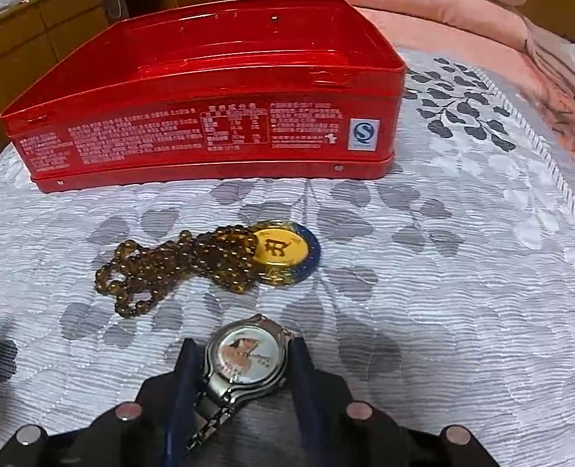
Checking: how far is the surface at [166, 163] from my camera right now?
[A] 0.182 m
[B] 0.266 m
[A]
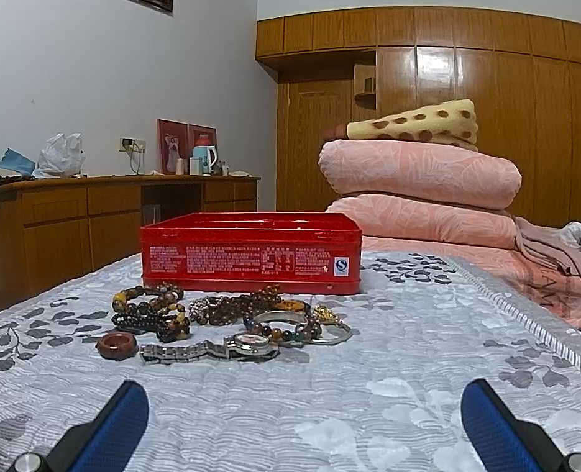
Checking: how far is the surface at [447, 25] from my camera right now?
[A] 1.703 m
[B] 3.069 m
[B]
